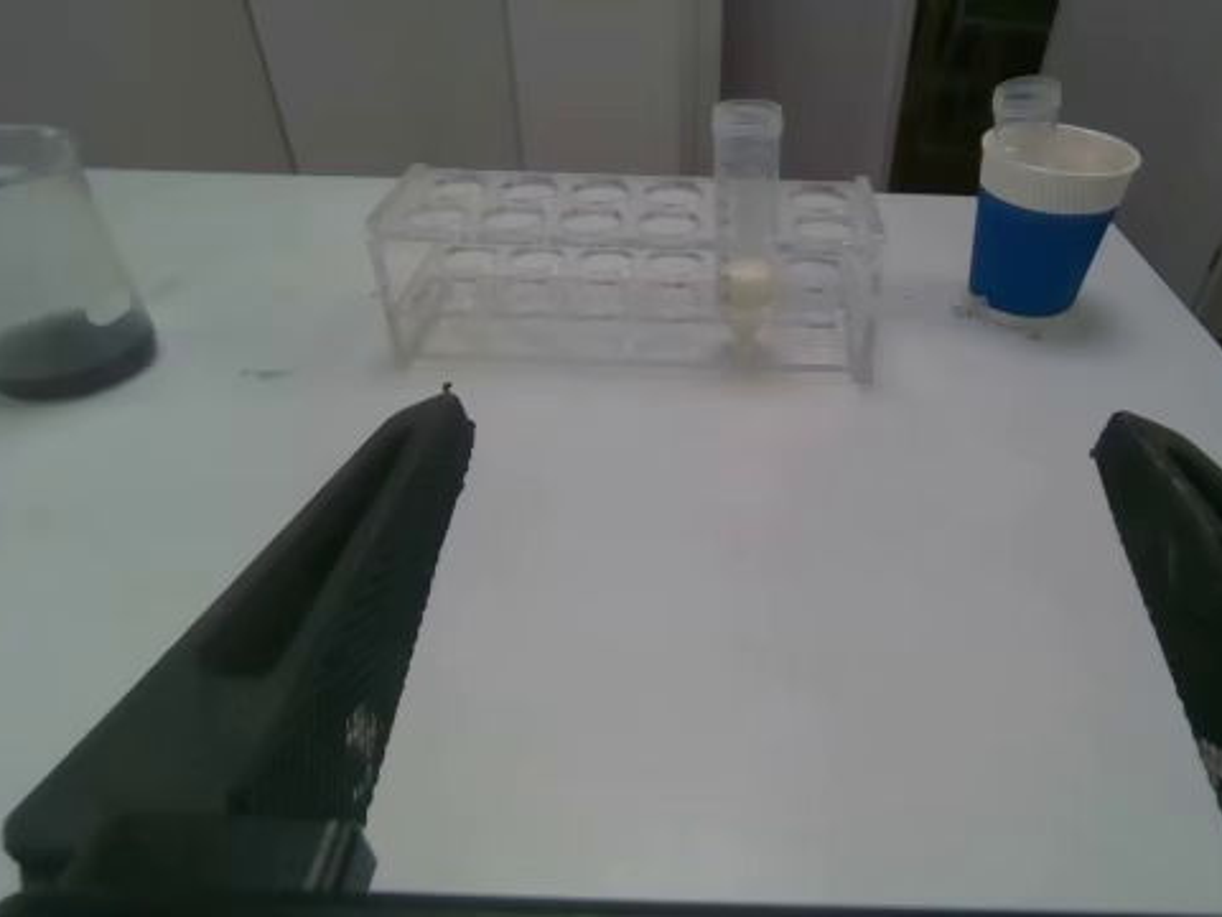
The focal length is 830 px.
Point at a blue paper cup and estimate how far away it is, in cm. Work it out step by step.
Pixel: (1045, 207)
Edges: (1044, 322), (1064, 126)
Apparent span = sqrt((1064 - 1044)^2 + (322 - 126)^2) = 197 px
Real span: about 10.1 cm
Depth = focal length * real span / apparent span = 830 * 10.1 / 197 = 42.6 cm
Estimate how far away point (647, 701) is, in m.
0.27
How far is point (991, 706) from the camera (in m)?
0.27
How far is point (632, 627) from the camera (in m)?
0.29
